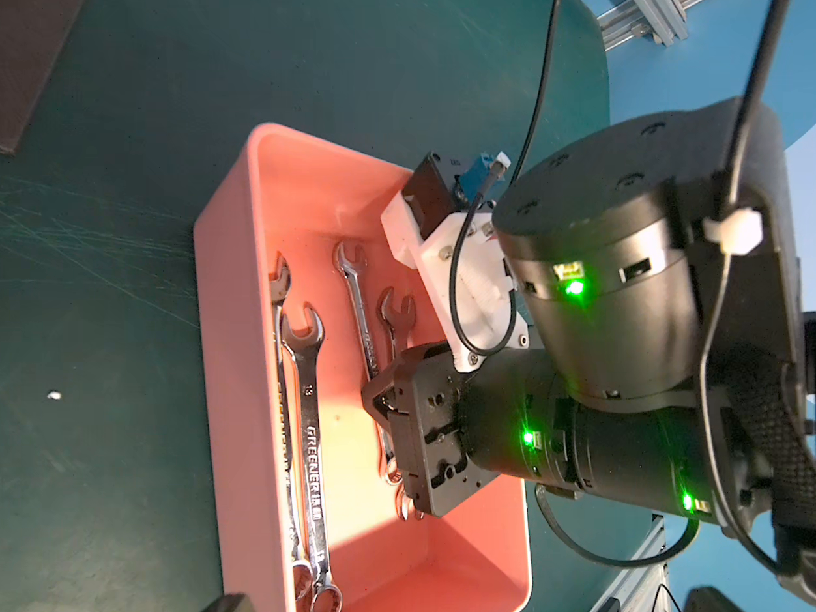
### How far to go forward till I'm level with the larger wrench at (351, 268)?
around 200 mm

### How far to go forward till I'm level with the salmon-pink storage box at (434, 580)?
around 126 mm

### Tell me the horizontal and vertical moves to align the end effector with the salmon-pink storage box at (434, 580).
left: 26 mm, then down: 181 mm

